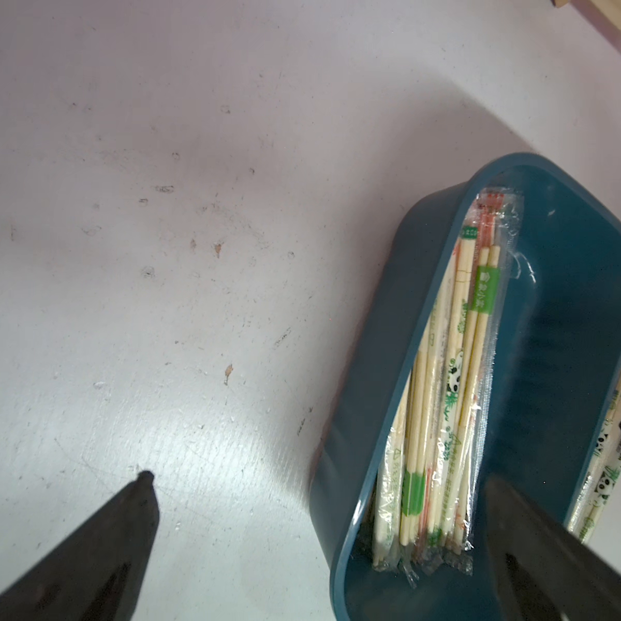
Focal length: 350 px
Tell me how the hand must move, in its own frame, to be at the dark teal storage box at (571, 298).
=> right 7.3 inches; down 0.8 inches; forward 6.5 inches
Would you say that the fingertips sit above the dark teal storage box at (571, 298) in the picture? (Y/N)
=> N
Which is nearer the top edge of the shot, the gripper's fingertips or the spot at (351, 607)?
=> the gripper's fingertips
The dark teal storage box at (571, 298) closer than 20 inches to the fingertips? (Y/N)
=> Y
